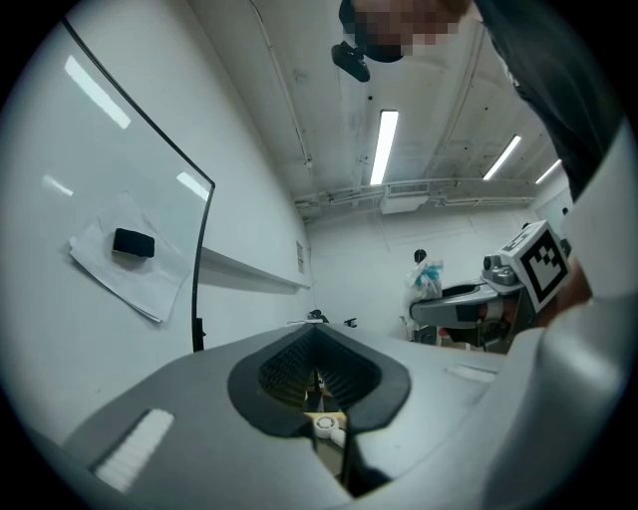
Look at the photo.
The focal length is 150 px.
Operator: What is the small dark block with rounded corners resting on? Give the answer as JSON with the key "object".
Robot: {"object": "white sheets of paper or cloth"}
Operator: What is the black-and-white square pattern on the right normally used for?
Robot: It is a marker that lets a camera recognise and track the position of whatever it's attached to.
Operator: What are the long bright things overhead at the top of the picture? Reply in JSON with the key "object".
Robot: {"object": "ceiling lights"}
Operator: Range to the point @ (427, 279) (meters)? Digits only.
Robot: 0.16
Operator: What is the direct line distance between the point @ (427, 279) and the spot at pixel (394, 284) (meters)? Digits only.
Robot: 3.40
